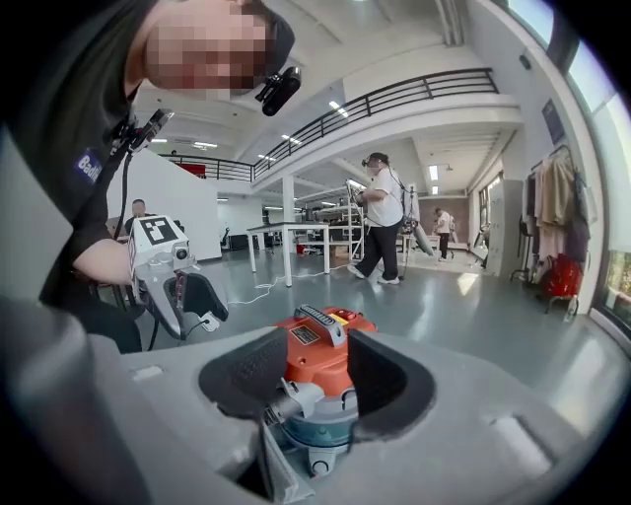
Determine whether the vacuum is positioned farther from the camera than the point at x=370, y=129.
No
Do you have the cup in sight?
No
